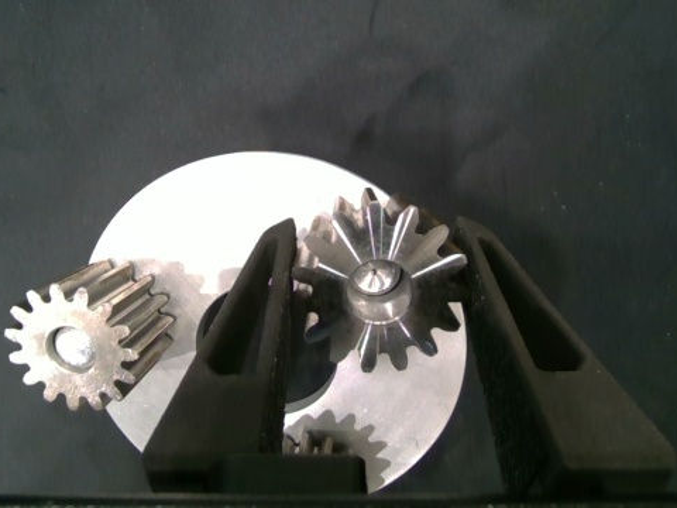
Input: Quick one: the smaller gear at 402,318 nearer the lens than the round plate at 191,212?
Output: yep
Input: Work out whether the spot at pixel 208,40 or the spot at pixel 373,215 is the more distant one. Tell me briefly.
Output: The spot at pixel 208,40, by depth.
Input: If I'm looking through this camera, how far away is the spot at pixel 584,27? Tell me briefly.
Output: Somewhere near 5.3 inches.
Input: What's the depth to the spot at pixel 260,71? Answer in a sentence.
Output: It's 5.7 inches away.
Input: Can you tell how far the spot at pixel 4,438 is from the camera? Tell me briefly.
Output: Roughly 7.5 inches from the viewpoint.
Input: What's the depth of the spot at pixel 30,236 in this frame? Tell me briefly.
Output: Somewhere near 6.5 inches.
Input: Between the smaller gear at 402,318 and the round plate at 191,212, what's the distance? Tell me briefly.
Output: Estimated: 3.1 inches.
